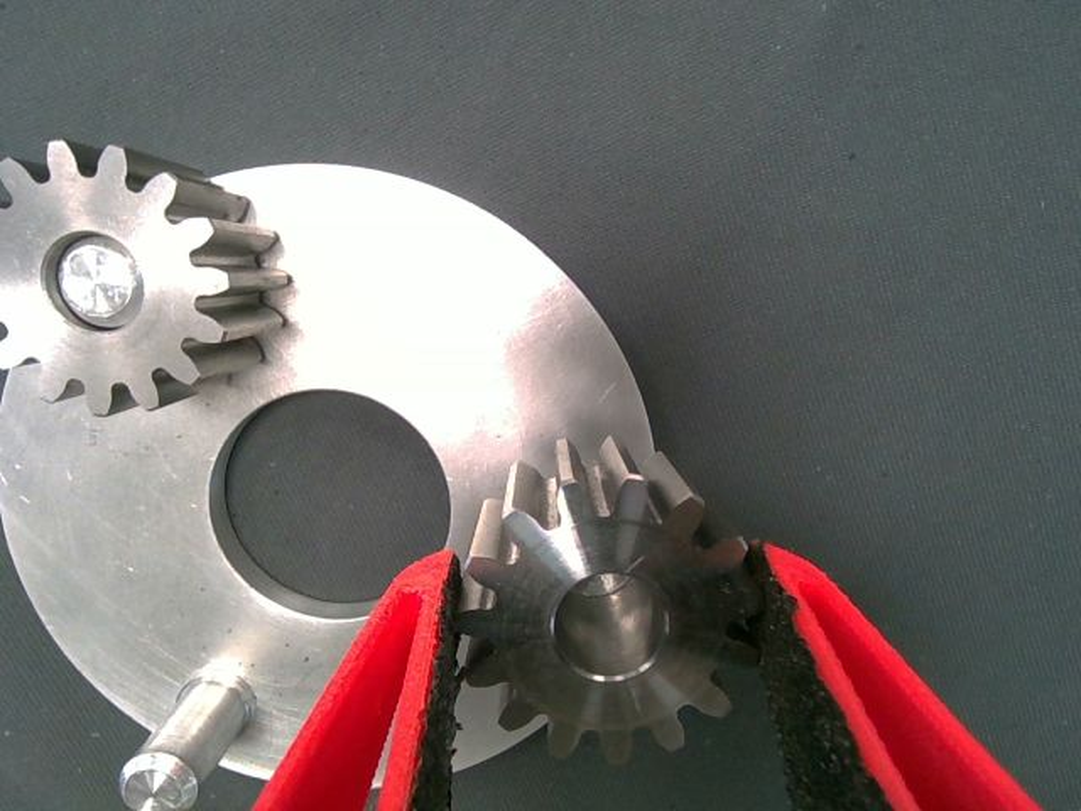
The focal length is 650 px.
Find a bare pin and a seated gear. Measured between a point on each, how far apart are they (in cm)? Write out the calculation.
Bare pin: pixel (190, 740), depth ≈ 12.4 cm
Seated gear: pixel (105, 284), depth ≈ 9.9 cm
Gap across the image ≈ 8.3 cm
Depth gap = 12.4 - 9.9 = 2.5 cm
Straight-line distance = √(gap across the image² + depth gap²) = √(8.3² + 2.5²) = 8.7 cm
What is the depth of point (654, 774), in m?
0.159
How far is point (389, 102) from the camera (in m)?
0.125
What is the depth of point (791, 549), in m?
0.147
